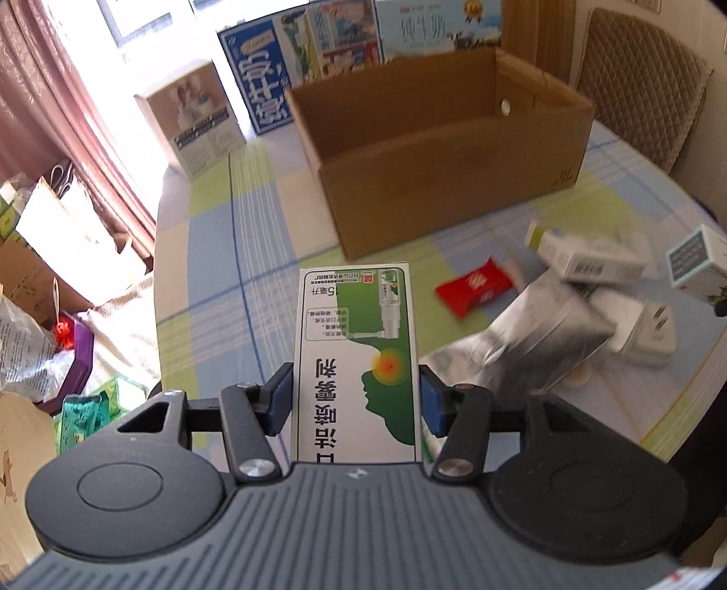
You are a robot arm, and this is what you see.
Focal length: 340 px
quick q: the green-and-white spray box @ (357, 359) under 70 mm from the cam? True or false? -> false
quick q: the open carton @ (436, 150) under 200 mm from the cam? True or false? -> false
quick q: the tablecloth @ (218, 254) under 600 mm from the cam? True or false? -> true
